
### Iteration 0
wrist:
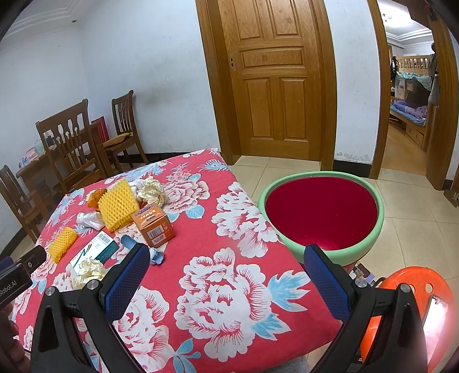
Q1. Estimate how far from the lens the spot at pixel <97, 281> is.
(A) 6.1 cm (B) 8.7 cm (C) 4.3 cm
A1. A


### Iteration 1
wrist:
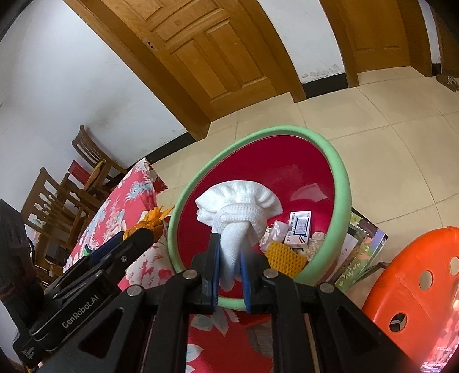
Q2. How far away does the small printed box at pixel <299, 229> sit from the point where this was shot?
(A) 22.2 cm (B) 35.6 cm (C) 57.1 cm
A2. B

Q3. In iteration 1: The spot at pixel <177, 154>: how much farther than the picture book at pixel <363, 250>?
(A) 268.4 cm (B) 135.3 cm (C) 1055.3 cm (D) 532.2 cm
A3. B


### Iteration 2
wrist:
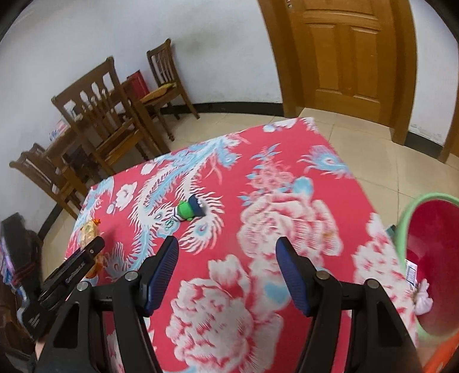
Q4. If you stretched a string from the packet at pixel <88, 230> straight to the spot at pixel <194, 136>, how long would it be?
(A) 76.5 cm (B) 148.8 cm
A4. B

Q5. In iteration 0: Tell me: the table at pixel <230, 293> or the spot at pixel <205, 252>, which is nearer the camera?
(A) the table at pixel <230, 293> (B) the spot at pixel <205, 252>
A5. A

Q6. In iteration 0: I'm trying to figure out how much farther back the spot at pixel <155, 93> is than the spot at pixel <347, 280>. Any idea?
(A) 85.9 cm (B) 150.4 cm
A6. B

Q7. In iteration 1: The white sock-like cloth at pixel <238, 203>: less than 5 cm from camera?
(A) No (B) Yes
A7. A

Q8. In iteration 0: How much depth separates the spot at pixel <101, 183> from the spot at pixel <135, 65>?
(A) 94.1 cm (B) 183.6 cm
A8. A

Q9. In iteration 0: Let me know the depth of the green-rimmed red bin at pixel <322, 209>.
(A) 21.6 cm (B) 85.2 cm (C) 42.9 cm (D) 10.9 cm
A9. C

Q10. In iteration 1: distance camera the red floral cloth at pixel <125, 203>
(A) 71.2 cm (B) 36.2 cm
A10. B

